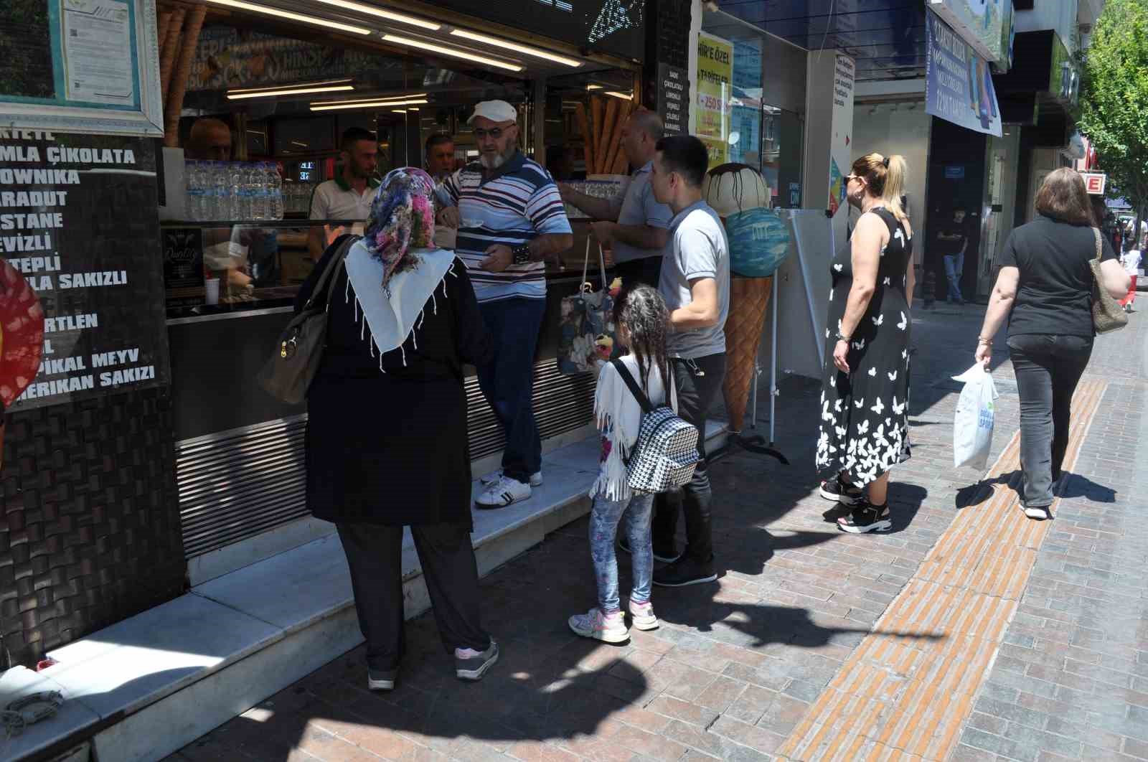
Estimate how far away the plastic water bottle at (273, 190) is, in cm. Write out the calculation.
Opposite edges: (273, 162), (276, 219)
Real span ≈ 28.8 cm
Span in pixels = √((276 - 273)² + (219 - 162)²) = 57 px
Focal length ≈ 920 px
Distance = focal length × real span / span in pixels = 920 × 28.8 / 57 = 464.8 cm
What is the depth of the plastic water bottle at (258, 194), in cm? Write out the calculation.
Opposite edges: (258, 162), (260, 220)
Real span ≈ 28.1 cm
Span in pixels = √((260 - 258)² + (220 - 162)²) = 58 px
Distance = focal length × real span / span in pixels = 920 × 28.1 / 58 = 445.7 cm
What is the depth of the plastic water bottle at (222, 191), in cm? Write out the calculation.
Opposite edges: (222, 162), (224, 220)
Real span ≈ 27.0 cm
Span in pixels = √((224 - 222)² + (220 - 162)²) = 58 px
Distance = focal length × real span / span in pixels = 920 × 27.0 / 58 = 428.3 cm
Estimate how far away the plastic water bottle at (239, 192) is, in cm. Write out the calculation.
Opposite edges: (241, 162), (236, 221)
Real span ≈ 28.2 cm
Span in pixels = √((241 - 236)² + (221 - 162)²) = 59 px
Distance = focal length × real span / span in pixels = 920 × 28.2 / 59 = 439.7 cm
